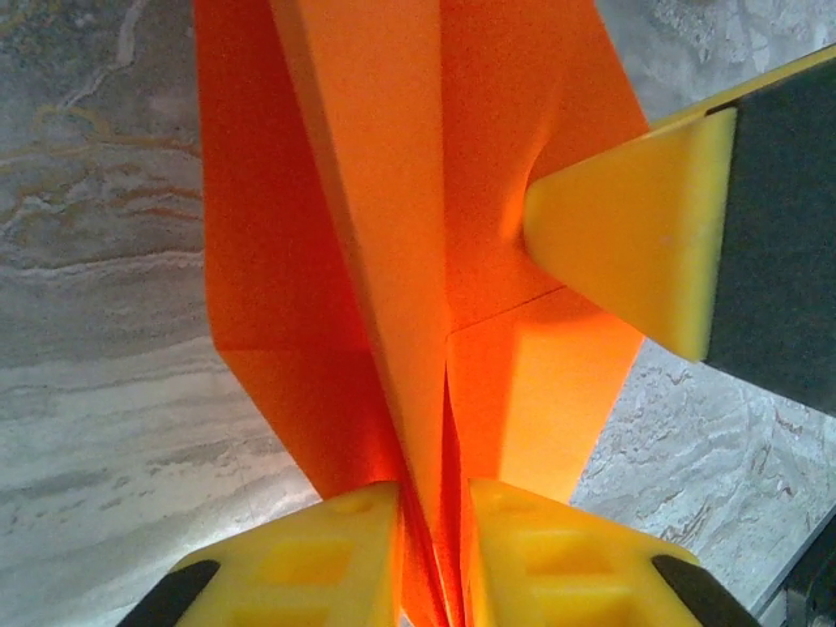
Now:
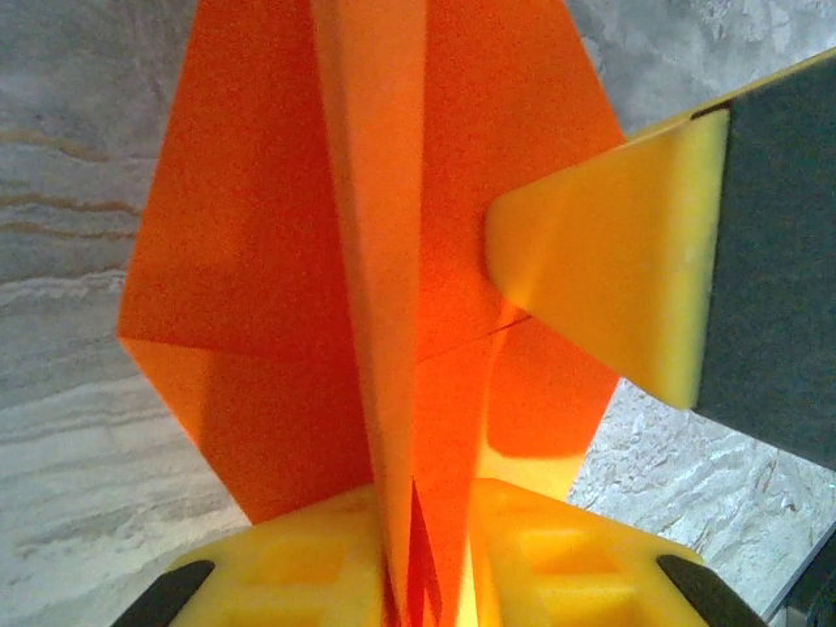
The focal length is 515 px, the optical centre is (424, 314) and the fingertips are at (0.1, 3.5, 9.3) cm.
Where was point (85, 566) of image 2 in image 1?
[194, 486]
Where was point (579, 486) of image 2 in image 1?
[592, 454]
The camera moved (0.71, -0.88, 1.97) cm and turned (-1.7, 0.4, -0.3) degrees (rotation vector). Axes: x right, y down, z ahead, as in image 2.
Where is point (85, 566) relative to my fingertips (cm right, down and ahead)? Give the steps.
In image 1: (194, 486)
Lens distortion: small
Corrected for the turn = (194, 486) rotated by (1.7, -0.4, 0.3) degrees = (191, 468)
Disparity in x = 191 - 85 = 106 px
Pixels from centre = 191 - 424 = -233 px
Depth = (focal length · move right - pixels from centre · move ahead) / disparity = (515 · 0.71 - (-233) · 1.97) / 106 = (365.65 - (-459.01)) / 106 = 824.66 / 106 = 7.8 cm
Right of the camera = (x - centre x) · depth / focal length = (85 - 424) · 7.8 / 515 = -5.1 cm
Down from the camera = (y - centre y) · depth / focal length = (566 - 314) · 7.8 / 515 = 3.8 cm
From the fingertips = (right, down, depth) - fingertips = (-5.1, 3.8, 7.8) - (0.1, 3.5, 9.3) = (-5.2, 0.3, -1.5) cm
If I closed now, would that point be between the fingertips? no
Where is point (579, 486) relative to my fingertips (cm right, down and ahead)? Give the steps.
In image 1: (592, 454)
Lens distortion: small
Corrected for the turn = (592, 454) rotated by (1.7, -0.4, 0.3) degrees = (586, 438)
Disparity in y = 438 - 486 = -48 px
Pixels from centre = 438 - 314 = 124 px
Depth = (focal length · move down - pixels from centre · move ahead) / disparity = (515 · (-0.88) - 124 · 1.97) / (-48) = (-453.2 - 244.28) / (-48) = -697.48 / (-48) = 14.5 cm
Right of the camera = (x - centre x) · depth / focal length = (579 - 424) · 14.5 / 515 = 4.4 cm
Down from the camera = (y - centre y) · depth / focal length = (486 - 314) · 14.5 / 515 = 4.8 cm
From the fingertips = (right, down, depth) - fingertips = (4.4, 4.8, 14.5) - (0.1, 3.5, 9.3) = (4.3, 1.3, 5.2) cm
If I closed now, would that point be between the fingertips? no
